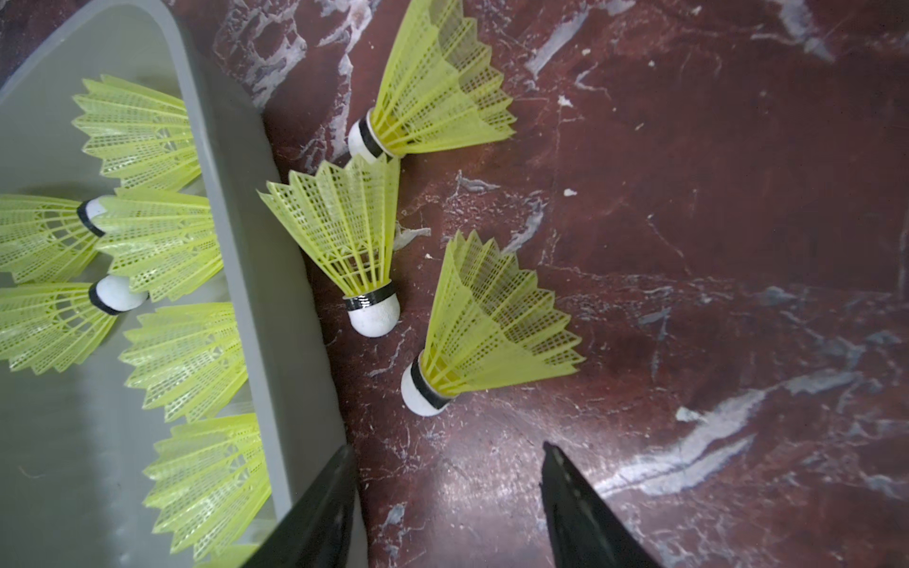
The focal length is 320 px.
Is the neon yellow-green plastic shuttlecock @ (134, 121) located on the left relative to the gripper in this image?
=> Yes
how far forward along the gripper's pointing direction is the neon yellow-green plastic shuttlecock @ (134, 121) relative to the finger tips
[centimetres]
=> Estimated 12.9 centimetres.
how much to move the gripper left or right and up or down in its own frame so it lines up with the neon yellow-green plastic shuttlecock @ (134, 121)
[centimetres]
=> To center the neon yellow-green plastic shuttlecock @ (134, 121) on the tool axis, the gripper moves 17.4 centimetres to the left and 8.3 centimetres up.
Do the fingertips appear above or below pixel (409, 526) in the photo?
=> In the photo, the fingertips are above pixel (409, 526).
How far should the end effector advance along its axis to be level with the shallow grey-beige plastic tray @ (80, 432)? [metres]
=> 0.105 metres or so.
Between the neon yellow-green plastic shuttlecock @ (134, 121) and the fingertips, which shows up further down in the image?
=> The fingertips are further down in the image.
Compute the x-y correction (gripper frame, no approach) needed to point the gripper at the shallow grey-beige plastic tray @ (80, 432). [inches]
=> In gripper coordinates, pointing the fingers straight at the shallow grey-beige plastic tray @ (80, 432) calls for a shift of 11.1 inches to the left and 4.7 inches down.
